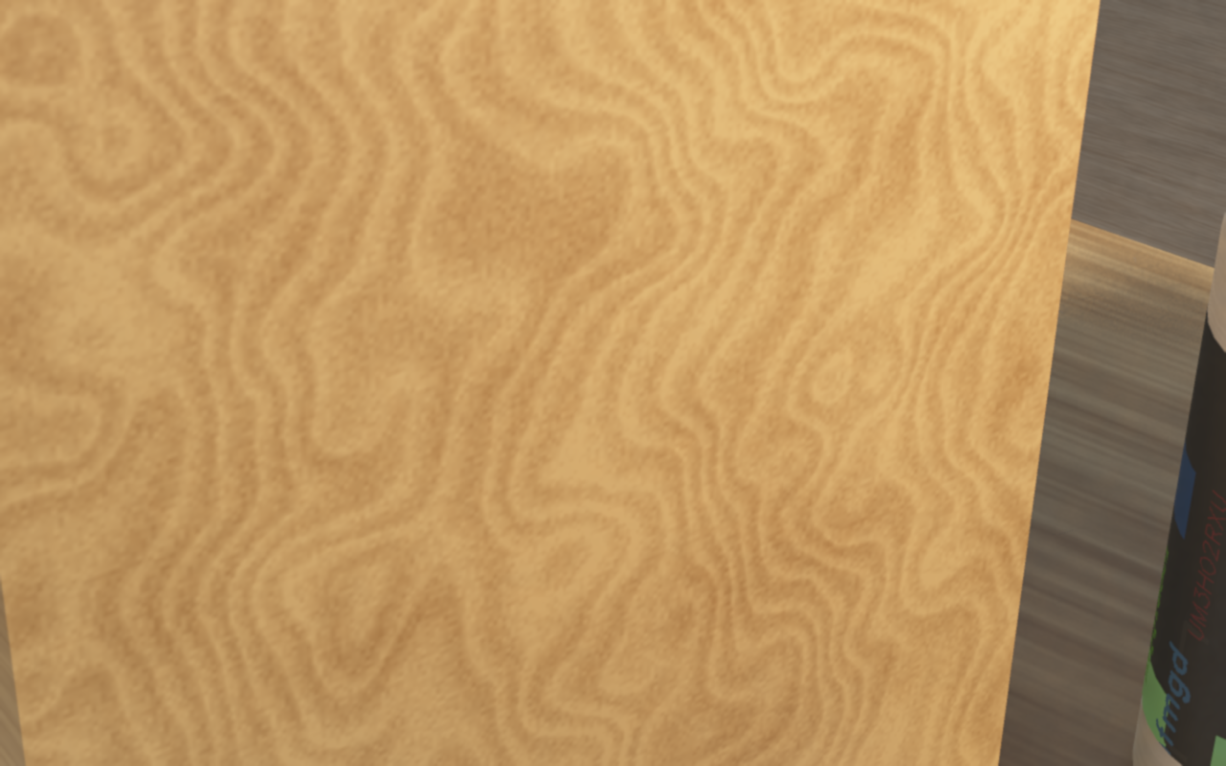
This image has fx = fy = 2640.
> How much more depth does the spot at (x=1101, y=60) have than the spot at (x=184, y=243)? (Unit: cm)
235.4 centimetres.
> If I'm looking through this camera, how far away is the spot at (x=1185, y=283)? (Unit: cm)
67.5 centimetres.
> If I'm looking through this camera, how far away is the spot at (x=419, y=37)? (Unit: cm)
33.2 centimetres.
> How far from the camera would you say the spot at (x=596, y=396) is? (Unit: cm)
38.2 centimetres.
